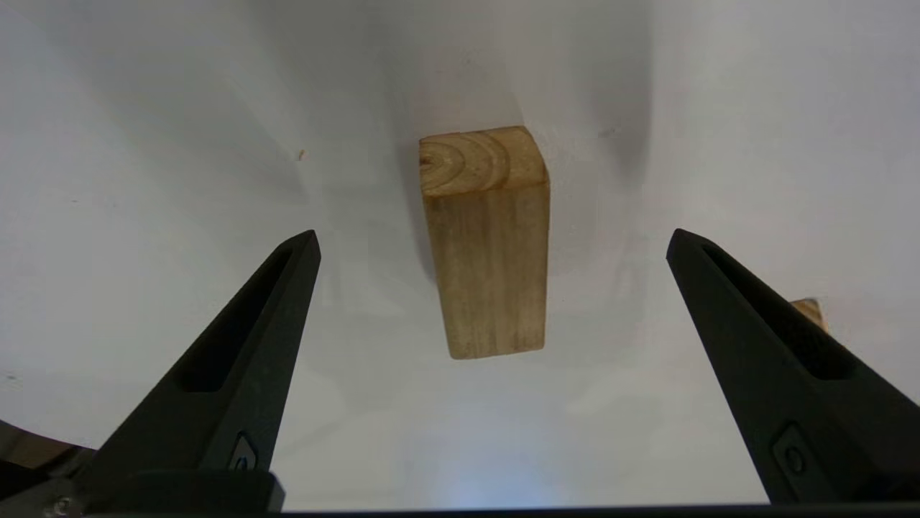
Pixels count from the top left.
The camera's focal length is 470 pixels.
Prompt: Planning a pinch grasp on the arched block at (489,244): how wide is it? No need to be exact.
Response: Edge to edge, the arched block at (489,244) spans 3 cm.

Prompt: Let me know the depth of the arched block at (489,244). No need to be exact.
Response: The distance from the camera to the arched block at (489,244) is 11 cm.

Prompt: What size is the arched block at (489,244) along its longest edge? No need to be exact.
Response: The object referred to as the arched block at (489,244) is roughly 6 cm long.

